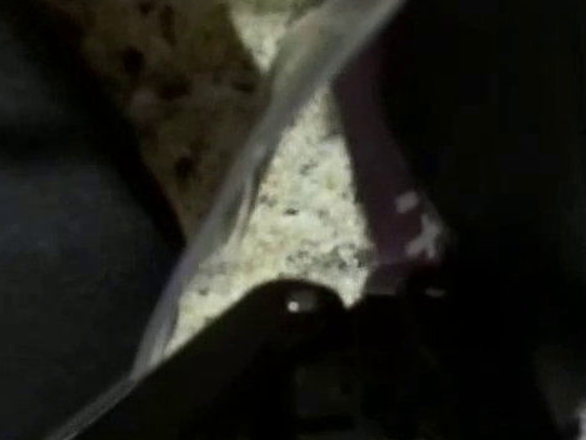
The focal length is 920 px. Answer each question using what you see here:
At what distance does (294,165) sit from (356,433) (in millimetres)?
91

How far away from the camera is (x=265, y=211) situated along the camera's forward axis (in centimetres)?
20.6

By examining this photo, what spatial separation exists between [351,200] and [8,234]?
87mm

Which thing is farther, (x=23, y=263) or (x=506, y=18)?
(x=23, y=263)

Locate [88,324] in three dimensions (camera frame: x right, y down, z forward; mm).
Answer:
(-33, 17, 152)

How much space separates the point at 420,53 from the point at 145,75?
0.081m

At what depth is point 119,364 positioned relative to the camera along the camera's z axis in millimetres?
157

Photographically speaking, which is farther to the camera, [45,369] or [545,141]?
[45,369]

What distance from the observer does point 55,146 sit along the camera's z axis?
14.4 cm

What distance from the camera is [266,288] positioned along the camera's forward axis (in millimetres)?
125

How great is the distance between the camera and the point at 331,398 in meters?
0.120

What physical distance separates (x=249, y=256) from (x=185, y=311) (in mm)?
19

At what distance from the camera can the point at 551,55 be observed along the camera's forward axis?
0.121m

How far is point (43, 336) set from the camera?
0.490 ft

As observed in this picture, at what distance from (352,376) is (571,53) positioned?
0.169 feet

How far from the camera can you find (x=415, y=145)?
13.3cm

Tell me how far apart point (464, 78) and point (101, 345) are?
74 mm

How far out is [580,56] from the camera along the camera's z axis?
119 mm

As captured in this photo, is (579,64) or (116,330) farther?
(116,330)

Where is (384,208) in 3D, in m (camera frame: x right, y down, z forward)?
(0.015, -0.002, 0.150)

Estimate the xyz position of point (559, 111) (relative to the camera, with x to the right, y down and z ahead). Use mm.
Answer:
(36, -14, 120)
